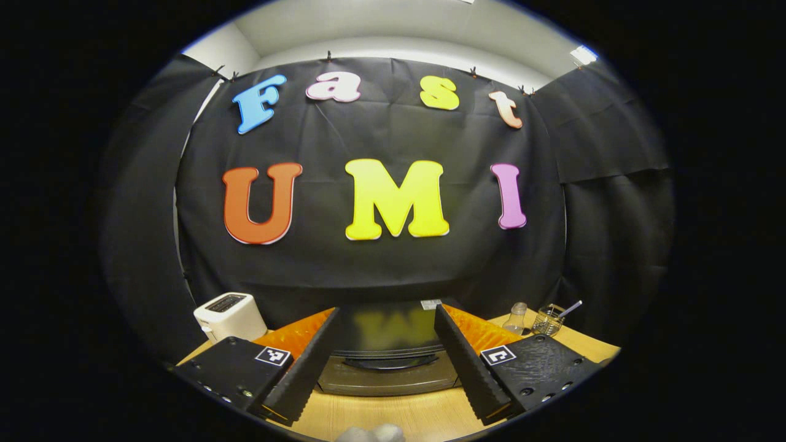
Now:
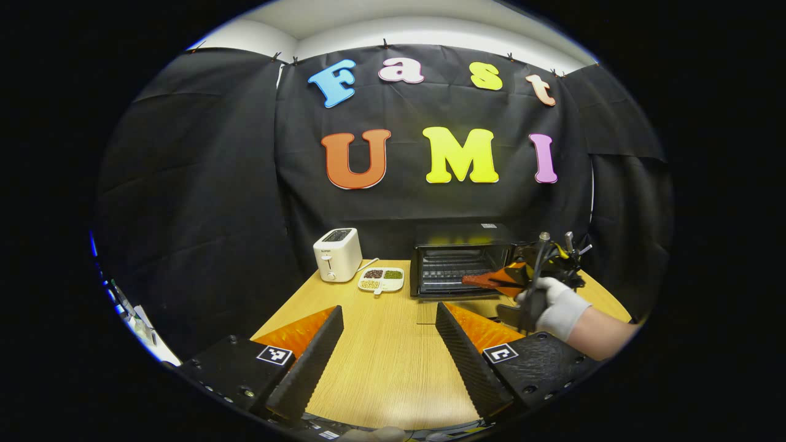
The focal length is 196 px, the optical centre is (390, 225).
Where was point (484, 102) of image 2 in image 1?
[434, 126]
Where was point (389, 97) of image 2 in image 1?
[310, 120]
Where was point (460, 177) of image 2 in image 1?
[395, 230]
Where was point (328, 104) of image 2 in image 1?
[241, 129]
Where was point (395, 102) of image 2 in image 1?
[317, 126]
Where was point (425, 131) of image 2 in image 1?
[348, 166]
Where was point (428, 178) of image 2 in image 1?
[349, 233]
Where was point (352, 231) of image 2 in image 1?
[246, 298]
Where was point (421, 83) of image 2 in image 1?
[355, 102]
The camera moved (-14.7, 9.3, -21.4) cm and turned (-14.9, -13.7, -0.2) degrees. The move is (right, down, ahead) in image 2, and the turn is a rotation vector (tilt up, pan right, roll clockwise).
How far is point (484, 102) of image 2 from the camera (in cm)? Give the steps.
In image 1: (434, 126)
Lens distortion: too large to triangulate
Depth ≈ 68.1 cm
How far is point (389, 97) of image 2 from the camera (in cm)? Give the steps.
In image 1: (310, 120)
Lens distortion: too large to triangulate
Depth ≈ 71.3 cm
